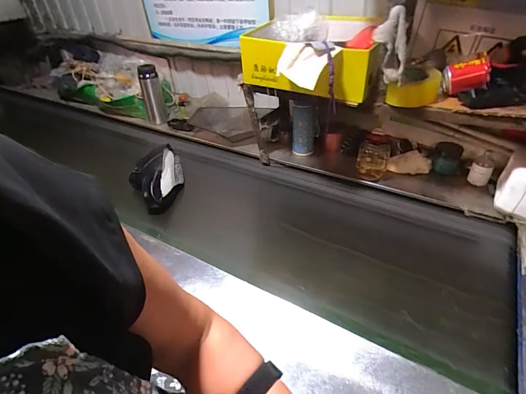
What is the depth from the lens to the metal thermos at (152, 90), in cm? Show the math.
Edge pixels: (144, 63), (160, 124)
Actual size across the line of sight ≈ 24.1 cm
Size in pixels = √((160 - 144)² + (124 - 63)²) = 63 px
Focal length ≈ 330 px
Distance from the camera = focal length · actual size / size in pixels = 330 · 24.1 / 63 = 126.2 cm
